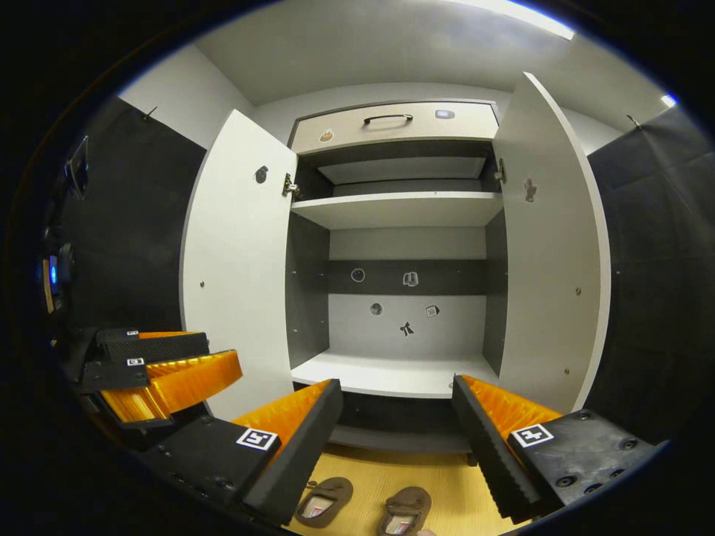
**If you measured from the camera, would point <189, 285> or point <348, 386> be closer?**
Point <189, 285>.

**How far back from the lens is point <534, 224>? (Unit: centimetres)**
About 26.5 cm.

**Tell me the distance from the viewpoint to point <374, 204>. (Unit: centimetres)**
About 50.8 cm.

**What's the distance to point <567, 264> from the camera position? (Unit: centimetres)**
About 18.2 cm.

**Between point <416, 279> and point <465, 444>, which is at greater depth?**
Point <416, 279>.

